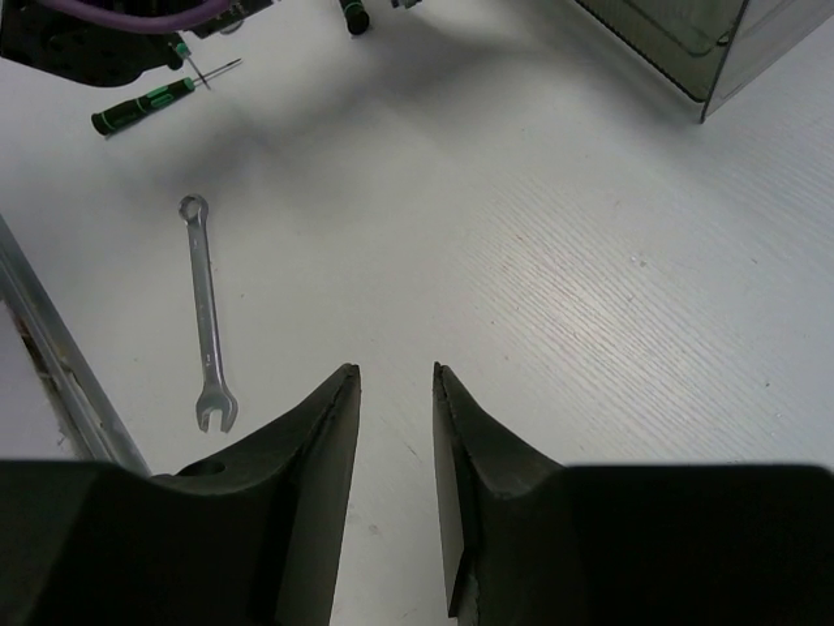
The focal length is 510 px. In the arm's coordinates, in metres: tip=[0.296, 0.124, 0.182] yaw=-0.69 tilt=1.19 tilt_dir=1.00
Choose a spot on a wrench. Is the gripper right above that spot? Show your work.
Wrench: pixel (215, 398)
Going straight down, the gripper lands at: (483, 424)
Offset right in the image ≈ -0.190 m
Offset up in the image ≈ 0.022 m
Image right, in the arm's axes = (cos(yaw), sin(yaw)) = (cos(-0.69), sin(-0.69)) = (0.771, -0.637)
Image up, in the arm's axes = (-sin(yaw), cos(yaw)) = (0.637, 0.771)
Move = offset right · image right + offset up · image up = -0.190 · (0.771, -0.637) + 0.022 · (0.637, 0.771) = (-0.132, 0.138) m
Target = tip + move = (0.296, 0.124) + (-0.132, 0.138) = (0.164, 0.262) m
Length of the move = √((-0.132)² + 0.138²) = 0.191 m
Lined up (within 0.02 m)? 0.191 ≥ 0.02, so no
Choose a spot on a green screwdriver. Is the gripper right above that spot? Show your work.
Green screwdriver: pixel (125, 114)
Going straight down, the gripper lands at: (483, 424)
Offset right in the image ≈ -0.305 m
Offset up in the image ≈ 0.272 m
Image right, in the arm's axes = (cos(yaw), sin(yaw)) = (cos(-0.69), sin(-0.69)) = (0.771, -0.637)
Image up, in the arm's axes = (-sin(yaw), cos(yaw)) = (0.637, 0.771)
Move = offset right · image right + offset up · image up = -0.305 · (0.771, -0.637) + 0.272 · (0.637, 0.771) = (-0.062, 0.404) m
Target = tip + move = (0.296, 0.124) + (-0.062, 0.404) = (0.234, 0.528) m
Length of the move = √((-0.062)² + 0.404²) = 0.409 m
Lined up (within 0.02 m)? 0.409 ≥ 0.02, so no
